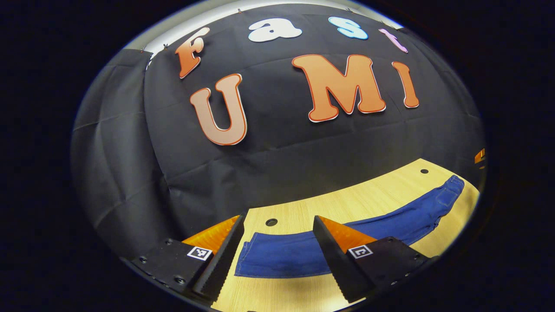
* **the table at (x=346, y=203) distance from the surface at (x=334, y=234):** 541 millimeters
* **the surface at (x=164, y=133) range from camera:** 497 millimeters
* **depth at the table at (x=346, y=203):** 540 millimeters
* **viewer distance to the surface at (x=290, y=167):** 598 millimeters
* **est. distance the surface at (x=290, y=167) to the surface at (x=322, y=142):** 184 millimeters
* **camera range to the booth wall at (x=269, y=173):** 615 millimeters
